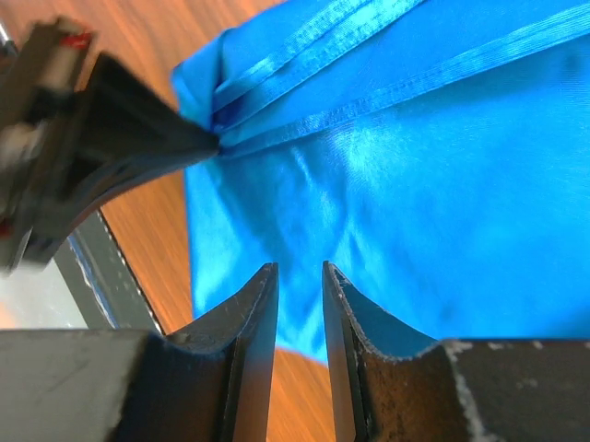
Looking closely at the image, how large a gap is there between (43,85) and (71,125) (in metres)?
0.017

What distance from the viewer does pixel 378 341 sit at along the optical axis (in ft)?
0.236

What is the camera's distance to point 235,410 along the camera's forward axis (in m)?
0.064

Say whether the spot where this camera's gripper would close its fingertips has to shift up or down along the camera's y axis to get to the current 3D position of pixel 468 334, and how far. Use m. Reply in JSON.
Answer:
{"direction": "down", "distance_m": 0.036}

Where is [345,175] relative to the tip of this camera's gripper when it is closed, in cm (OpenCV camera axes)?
(2.4, -4.6, 4.6)

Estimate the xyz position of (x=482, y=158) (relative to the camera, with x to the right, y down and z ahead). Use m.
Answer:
(0.080, -0.030, 0.161)

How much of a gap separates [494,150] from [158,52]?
8.93 inches

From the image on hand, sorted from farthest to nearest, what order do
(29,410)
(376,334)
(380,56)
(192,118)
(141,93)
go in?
1. (192,118)
2. (141,93)
3. (380,56)
4. (376,334)
5. (29,410)

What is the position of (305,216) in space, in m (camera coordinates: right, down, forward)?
(0.002, -0.006, 0.214)

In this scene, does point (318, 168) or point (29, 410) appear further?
point (318, 168)

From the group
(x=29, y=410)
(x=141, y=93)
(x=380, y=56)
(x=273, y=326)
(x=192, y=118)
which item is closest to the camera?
(x=29, y=410)

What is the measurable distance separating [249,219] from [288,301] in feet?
0.193

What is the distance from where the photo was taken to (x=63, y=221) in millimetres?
146

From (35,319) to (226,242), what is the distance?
1.204 ft

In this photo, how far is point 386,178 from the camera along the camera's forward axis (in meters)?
0.184

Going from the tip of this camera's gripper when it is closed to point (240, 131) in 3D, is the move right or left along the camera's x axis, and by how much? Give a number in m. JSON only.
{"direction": "left", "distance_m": 0.037}

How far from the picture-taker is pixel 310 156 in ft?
0.668

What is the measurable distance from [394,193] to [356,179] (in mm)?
22

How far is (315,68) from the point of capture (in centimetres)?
19.1

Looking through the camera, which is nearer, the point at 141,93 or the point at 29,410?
the point at 29,410

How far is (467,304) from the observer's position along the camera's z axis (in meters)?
0.176

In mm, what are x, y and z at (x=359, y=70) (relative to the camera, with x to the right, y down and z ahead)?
(28, -78, 180)

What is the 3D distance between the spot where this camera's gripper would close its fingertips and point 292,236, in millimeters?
73

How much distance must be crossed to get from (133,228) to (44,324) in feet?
0.803

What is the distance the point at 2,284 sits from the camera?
48.6 cm

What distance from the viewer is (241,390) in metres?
0.070

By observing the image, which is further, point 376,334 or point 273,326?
point 273,326
